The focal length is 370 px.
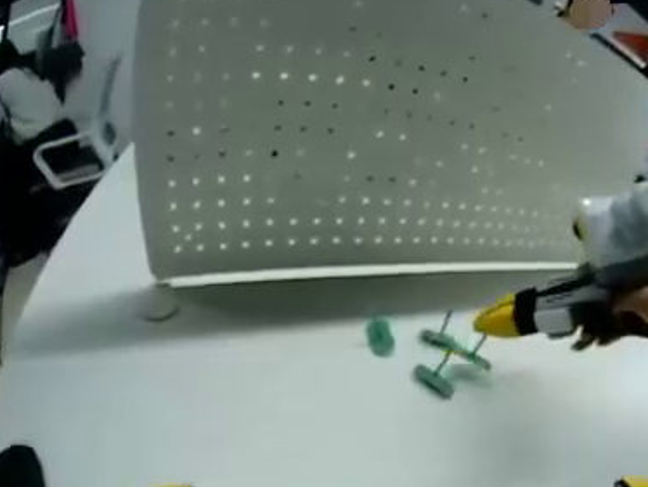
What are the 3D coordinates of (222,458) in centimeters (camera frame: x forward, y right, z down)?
(24.6, -8.8, 16.0)

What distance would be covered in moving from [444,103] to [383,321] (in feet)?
0.790

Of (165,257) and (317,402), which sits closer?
(317,402)

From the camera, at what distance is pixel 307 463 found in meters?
0.248

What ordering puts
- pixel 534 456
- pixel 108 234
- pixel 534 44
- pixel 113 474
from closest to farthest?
pixel 113 474 < pixel 534 456 < pixel 534 44 < pixel 108 234

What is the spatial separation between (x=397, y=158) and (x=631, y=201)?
239 mm

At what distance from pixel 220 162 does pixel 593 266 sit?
13.40 inches

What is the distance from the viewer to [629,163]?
44.4cm

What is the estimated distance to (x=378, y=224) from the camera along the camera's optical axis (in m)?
0.427

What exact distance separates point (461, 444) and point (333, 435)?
113 mm

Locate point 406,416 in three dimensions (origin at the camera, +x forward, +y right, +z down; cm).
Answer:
(28.9, 6.9, 15.0)

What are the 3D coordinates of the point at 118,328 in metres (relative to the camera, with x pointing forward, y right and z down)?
(0.349, -0.227, 0.077)

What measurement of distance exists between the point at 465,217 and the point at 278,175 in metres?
0.240

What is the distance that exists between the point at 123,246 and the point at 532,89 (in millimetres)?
560

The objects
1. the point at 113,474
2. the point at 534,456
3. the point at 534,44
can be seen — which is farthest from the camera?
the point at 534,44

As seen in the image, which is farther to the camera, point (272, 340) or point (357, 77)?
point (272, 340)

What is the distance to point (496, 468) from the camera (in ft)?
0.797

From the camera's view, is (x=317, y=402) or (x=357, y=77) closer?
(x=317, y=402)

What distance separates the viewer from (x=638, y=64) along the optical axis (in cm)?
229.5

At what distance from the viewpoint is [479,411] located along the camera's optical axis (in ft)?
0.970

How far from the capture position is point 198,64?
29.1cm

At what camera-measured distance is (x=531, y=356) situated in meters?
0.361

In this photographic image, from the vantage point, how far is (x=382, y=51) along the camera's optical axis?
0.316 m
